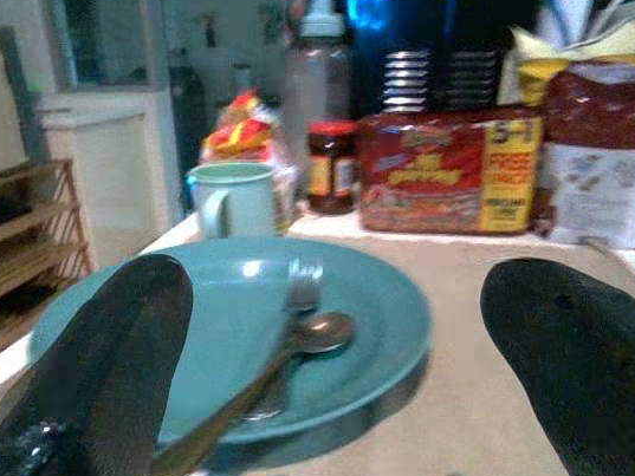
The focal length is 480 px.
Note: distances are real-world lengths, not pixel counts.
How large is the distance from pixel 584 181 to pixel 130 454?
47.4cm

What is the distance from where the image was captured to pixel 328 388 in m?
0.251

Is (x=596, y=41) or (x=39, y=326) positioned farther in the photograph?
(x=596, y=41)

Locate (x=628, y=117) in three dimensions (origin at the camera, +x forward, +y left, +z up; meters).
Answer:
(0.427, -0.274, 0.106)

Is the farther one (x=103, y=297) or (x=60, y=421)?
(x=103, y=297)

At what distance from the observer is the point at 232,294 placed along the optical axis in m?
0.357

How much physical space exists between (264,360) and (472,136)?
312 mm

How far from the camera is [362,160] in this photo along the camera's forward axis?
505mm

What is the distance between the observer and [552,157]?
46.2cm

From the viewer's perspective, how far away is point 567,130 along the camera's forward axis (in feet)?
1.475

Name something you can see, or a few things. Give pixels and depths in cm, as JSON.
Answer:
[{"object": "cutlery", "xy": [279, 353], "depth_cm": 25.9}]

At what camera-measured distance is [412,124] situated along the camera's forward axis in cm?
47.9

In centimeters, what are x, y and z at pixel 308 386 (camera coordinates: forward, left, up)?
(25.2, 0.5, -7.9)

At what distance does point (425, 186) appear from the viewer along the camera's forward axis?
0.490 meters

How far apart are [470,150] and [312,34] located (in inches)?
9.50

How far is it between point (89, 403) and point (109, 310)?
0.018 m

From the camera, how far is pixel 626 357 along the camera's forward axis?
0.215 feet

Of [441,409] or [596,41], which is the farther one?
[596,41]
